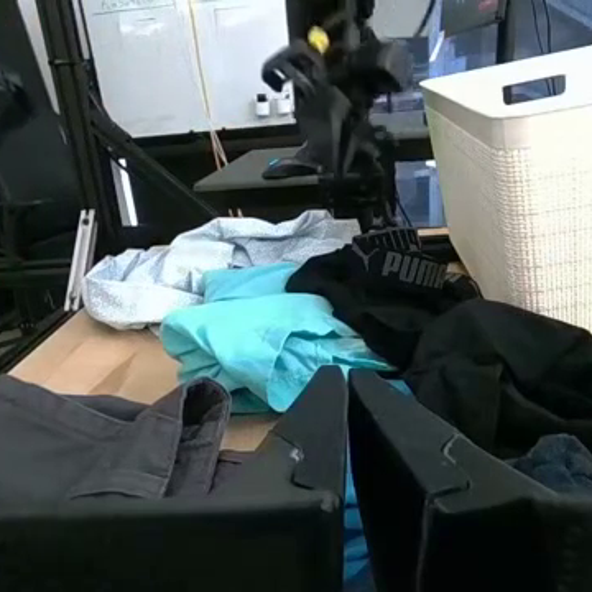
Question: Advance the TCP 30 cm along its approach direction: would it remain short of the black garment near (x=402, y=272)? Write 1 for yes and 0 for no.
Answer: 1

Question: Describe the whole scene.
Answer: Rumpled clothes in grey, turquoise, black and a light pattern lie on a tan surface in front of two black gripper jaws. A tall pale basket with a woven texture stands on the right. Behind them are a dark robot arm, a whiteboard and other workshop-like equipment.

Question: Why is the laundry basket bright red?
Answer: It isn't red; it's white or cream.

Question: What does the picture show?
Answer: A black gripper faces a pile of clothes on a table, with a white basket on the right and a robot arm behind.

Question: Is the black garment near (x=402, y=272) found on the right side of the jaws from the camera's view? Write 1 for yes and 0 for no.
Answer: 1

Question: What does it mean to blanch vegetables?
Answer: Boil them briefly, then chill them in ice water.

